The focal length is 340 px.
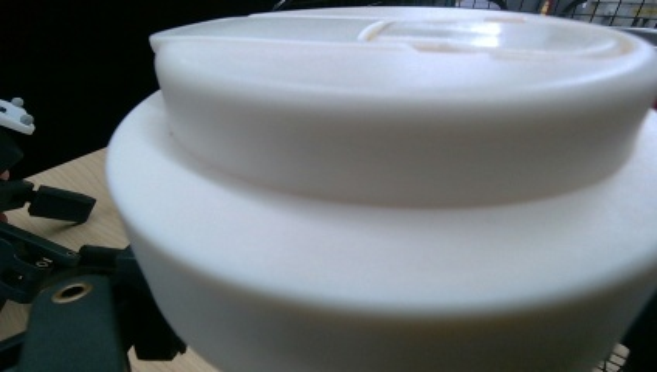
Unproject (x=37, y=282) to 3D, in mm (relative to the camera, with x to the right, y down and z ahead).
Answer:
(-145, 49, 168)

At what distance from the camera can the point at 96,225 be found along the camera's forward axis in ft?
0.927

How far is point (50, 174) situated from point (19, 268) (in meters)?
0.235

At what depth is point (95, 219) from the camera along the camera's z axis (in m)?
0.290

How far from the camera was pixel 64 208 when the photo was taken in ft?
0.854

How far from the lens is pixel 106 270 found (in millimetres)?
201

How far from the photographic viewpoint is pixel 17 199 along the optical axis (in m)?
0.234

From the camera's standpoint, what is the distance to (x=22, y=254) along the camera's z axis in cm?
17.1

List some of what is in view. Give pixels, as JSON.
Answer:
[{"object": "lid", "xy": [388, 155]}]

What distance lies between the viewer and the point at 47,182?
0.337 m

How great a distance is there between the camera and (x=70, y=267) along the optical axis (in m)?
0.185

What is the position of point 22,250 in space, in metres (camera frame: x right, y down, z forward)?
(-0.157, 0.033, 0.172)
